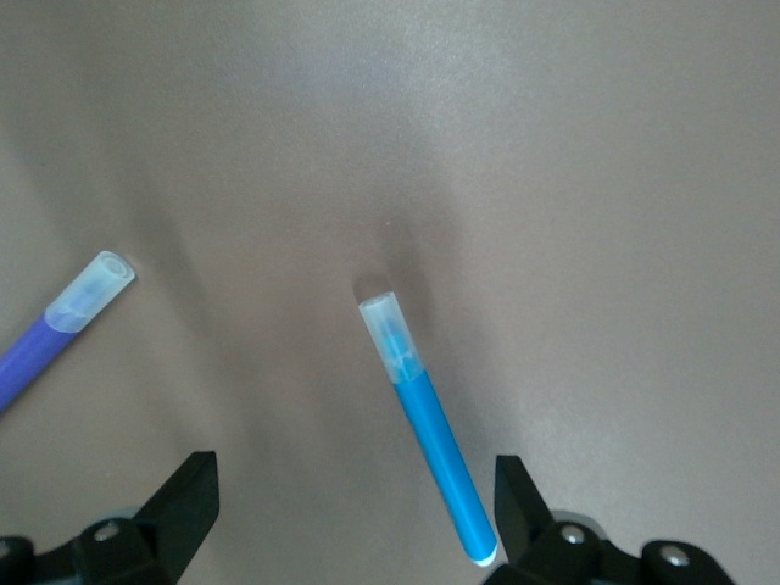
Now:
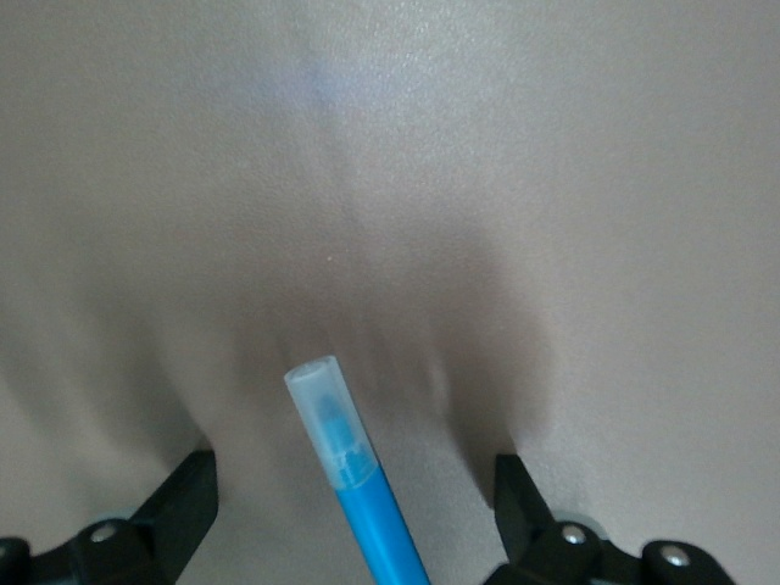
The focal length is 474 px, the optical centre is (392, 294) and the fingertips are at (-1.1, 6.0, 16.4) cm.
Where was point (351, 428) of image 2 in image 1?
[405, 340]
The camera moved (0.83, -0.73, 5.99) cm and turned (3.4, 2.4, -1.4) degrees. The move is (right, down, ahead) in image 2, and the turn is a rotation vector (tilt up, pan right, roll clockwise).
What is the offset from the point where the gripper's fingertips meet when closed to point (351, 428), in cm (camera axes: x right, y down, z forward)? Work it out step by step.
In image 1: (405, 340)
Lens distortion: small
Corrected for the turn = (405, 340) rotated by (-3.4, -2.4, 1.4) degrees = (384, 369)
Shift in y = 369 - 428 = -59 px
Pixels from centre = 369 - 294 = 75 px
Depth = (focal length * move down - pixels from centre * move ahead) / shift = (474 * (-0.73) - 75 * 5.99) / (-59) = (-346.02 - 449.25) / (-59) = -795.27 / (-59) = 13.5 cm
Right of the camera = (x - centre x) * depth / focal length = (351 - 392) * 13.5 / 474 = -1.2 cm
Down from the camera = (y - centre y) * depth / focal length = (428 - 294) * 13.5 / 474 = 3.8 cm
From the fingertips = (right, down, depth) - fingertips = (-1.2, 3.8, 13.5) - (-1.1, 6.0, 16.4) = (-0.1, -2.2, -2.9) cm
Between the fingers? no
